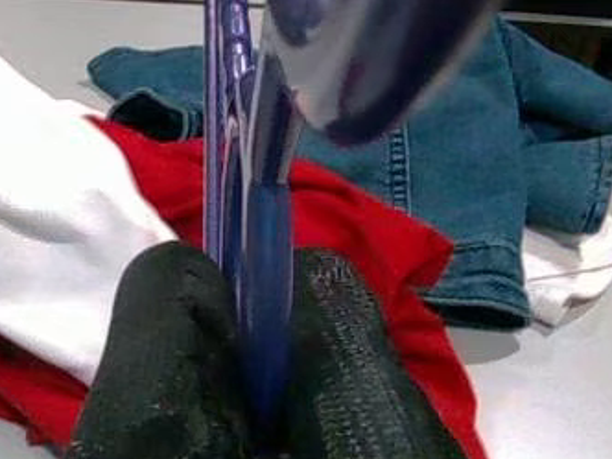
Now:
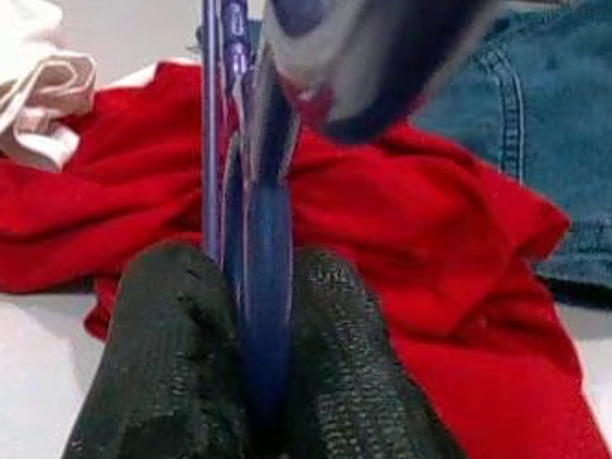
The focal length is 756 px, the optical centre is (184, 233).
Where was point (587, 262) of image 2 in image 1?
[474, 284]
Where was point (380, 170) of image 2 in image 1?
hidden
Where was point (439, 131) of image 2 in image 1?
[323, 165]
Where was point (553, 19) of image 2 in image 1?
hidden
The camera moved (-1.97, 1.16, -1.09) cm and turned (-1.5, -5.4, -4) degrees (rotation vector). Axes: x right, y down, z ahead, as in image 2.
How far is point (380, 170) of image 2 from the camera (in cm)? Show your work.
Same point in image 1: hidden, so can't triangulate
Depth by eye ≈ 31.1 cm
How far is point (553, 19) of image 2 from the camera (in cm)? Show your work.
Same point in image 1: hidden, so can't triangulate
Depth by eye ≈ 45.6 cm
